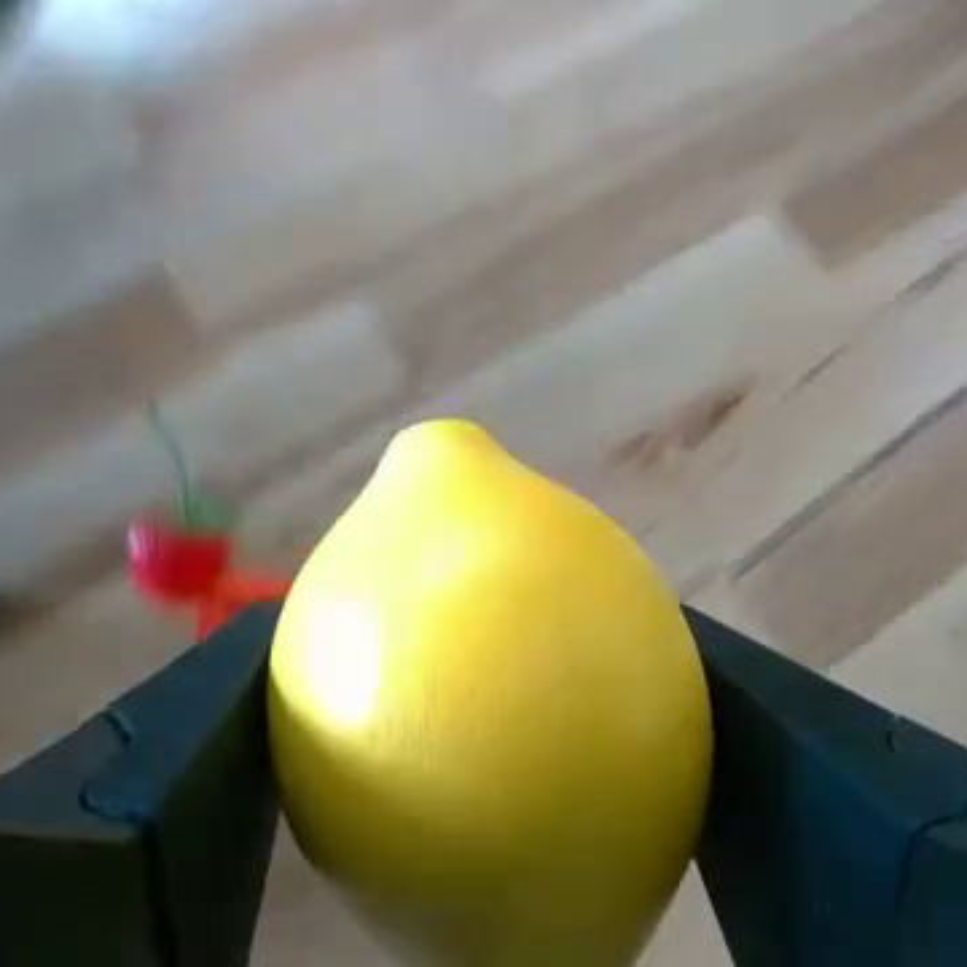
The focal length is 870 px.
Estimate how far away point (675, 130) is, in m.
0.319
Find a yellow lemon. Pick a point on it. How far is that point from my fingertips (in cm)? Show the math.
Where the fingertips would meet: at (465, 644), depth ~ 11.0 cm
Yellow lemon: at (495, 723), depth ~ 7.5 cm
Ahead = object depth - fingertip depth = 7.5 - 11.0 = -3.5 cm
Right of the fingertips ~ -0.1 cm
Down from the fingertips ~ 0.1 cm
Total distance = sqrt(ahead**2 + right**2 + down**2) = sqrt((-3.5)**2 + (-0.1)**2 + 0.1**2) = 3.5 cm
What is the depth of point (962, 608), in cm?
27.0
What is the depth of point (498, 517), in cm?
8.4
